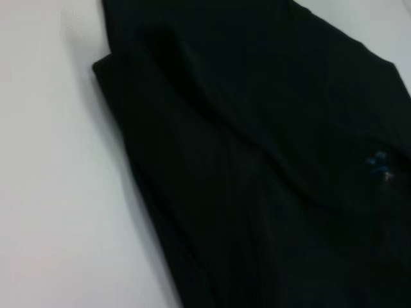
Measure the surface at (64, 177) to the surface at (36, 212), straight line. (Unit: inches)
approx. 0.8 inches
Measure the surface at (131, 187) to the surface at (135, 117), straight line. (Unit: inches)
approx. 1.9 inches
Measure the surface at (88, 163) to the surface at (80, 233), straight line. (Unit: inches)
approx. 1.4 inches
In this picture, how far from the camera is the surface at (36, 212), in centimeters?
approx. 16.5 centimeters
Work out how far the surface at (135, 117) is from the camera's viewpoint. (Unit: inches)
approx. 9.0 inches
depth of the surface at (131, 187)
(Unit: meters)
approx. 0.202 meters
